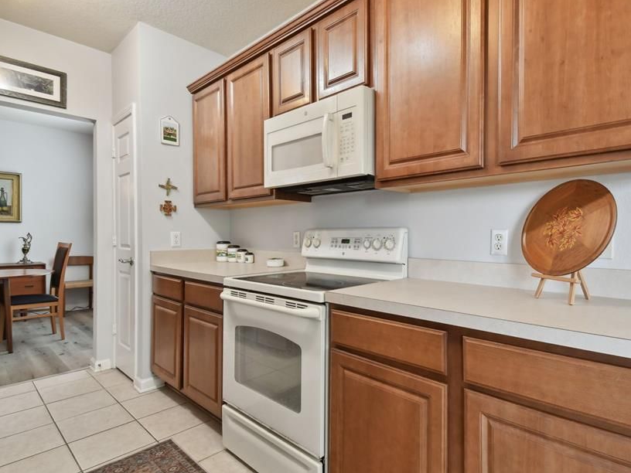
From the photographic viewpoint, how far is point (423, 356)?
3.49 feet

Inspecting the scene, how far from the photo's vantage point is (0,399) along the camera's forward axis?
2.57 metres

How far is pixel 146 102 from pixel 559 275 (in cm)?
283

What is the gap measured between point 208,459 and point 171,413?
0.61 metres

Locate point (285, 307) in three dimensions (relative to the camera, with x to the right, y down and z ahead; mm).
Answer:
(-118, 295, 1470)

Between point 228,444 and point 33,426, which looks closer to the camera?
point 228,444

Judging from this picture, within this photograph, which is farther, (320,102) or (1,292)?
(1,292)

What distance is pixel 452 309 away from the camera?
3.32 feet

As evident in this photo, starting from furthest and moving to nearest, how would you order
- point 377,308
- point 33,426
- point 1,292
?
point 1,292 → point 33,426 → point 377,308

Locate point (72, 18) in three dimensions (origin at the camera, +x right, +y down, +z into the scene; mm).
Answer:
(-1698, -1535, 2616)

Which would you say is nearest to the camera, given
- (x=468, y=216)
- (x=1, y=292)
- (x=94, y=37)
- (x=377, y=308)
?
(x=377, y=308)

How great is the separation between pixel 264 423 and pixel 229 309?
1.83 feet

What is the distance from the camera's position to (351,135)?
1606 mm

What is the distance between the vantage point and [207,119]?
2.75m

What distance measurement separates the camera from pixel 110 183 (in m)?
3.06

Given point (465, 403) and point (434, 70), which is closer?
point (465, 403)

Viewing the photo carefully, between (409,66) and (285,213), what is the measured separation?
4.54ft

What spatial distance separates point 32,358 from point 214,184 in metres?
2.45

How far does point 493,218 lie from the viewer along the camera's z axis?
1481mm

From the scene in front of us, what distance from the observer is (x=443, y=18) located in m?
1.33

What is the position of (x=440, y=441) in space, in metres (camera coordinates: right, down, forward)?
(0.38, 0.62, 1.03)

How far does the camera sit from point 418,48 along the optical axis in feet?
4.62

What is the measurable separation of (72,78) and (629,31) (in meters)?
3.52
